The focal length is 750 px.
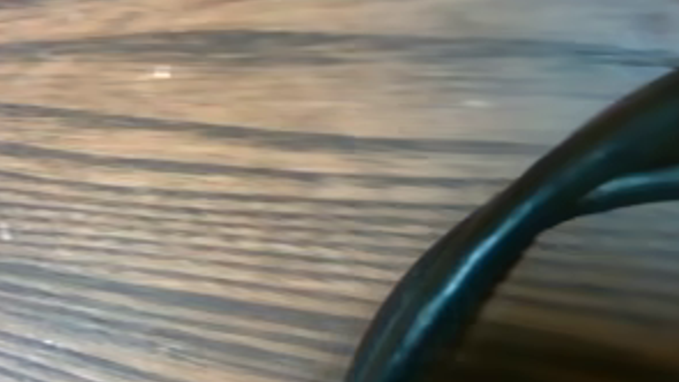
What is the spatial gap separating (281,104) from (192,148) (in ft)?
0.052

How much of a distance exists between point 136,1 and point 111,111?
0.053 feet

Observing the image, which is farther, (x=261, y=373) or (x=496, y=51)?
(x=261, y=373)

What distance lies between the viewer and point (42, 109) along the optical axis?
10.8cm

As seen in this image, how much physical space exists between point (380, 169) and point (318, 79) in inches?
0.47

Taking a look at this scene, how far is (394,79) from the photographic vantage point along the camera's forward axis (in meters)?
0.078

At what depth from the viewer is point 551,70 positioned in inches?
2.72

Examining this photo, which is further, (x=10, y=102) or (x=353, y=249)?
(x=10, y=102)

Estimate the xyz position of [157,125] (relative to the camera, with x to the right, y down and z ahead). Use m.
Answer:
(-0.023, -0.008, 0.097)

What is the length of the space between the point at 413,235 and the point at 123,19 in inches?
1.81

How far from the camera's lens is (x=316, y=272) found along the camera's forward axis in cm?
9.1

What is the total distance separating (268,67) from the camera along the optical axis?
0.085 meters

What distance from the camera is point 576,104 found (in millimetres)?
69

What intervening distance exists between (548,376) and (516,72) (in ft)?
0.104

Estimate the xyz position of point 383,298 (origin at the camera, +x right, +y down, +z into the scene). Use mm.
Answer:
(5, 12, 86)

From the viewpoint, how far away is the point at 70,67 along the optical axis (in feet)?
0.337

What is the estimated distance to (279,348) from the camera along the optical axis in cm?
9.8

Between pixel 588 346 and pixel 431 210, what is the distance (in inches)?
0.83

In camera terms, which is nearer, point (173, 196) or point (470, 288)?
point (470, 288)

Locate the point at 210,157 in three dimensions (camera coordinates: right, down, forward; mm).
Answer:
(-16, -4, 94)

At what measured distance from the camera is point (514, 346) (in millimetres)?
78
